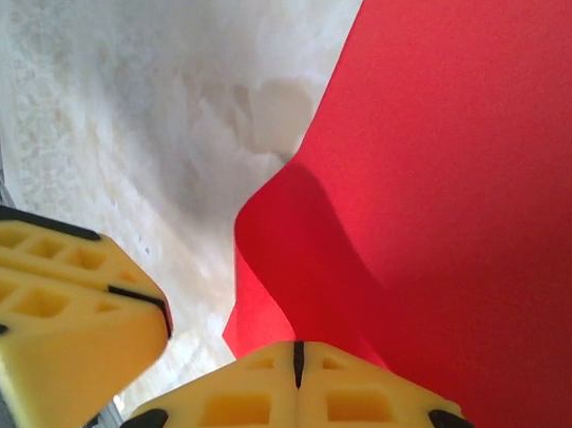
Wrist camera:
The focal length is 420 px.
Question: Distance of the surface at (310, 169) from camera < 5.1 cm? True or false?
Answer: False

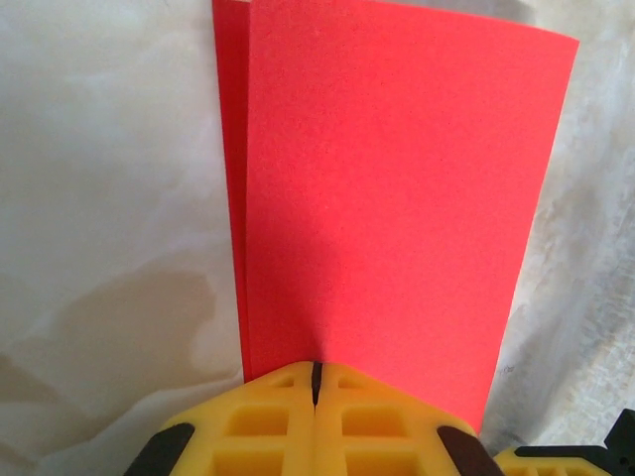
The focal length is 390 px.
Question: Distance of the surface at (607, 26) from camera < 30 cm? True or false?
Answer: True

